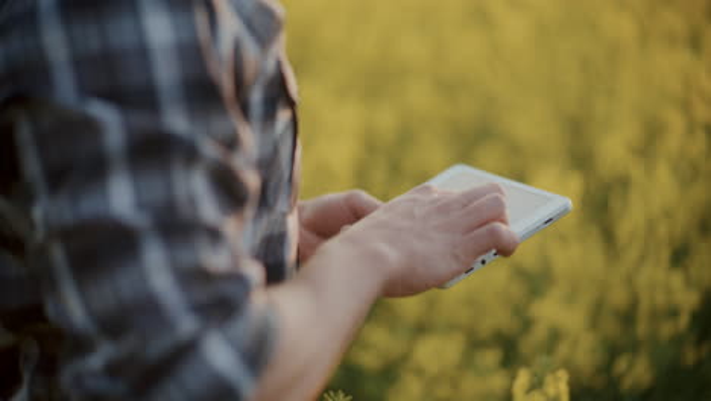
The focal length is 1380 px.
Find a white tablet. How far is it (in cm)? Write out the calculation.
Location: (517, 205)
Edge pixels: (429, 183), (559, 217)
Span in pixels = √((559 − 429)² + (217 − 183)²) = 134 px
Physical span ≈ 13.0 cm
Depth = focal length × physical span ÷ span in pixels = 1380 × 13.0 ÷ 134 = 133.9 cm
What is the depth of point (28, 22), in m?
0.91
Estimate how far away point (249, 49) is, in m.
0.95
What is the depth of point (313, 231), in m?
1.32
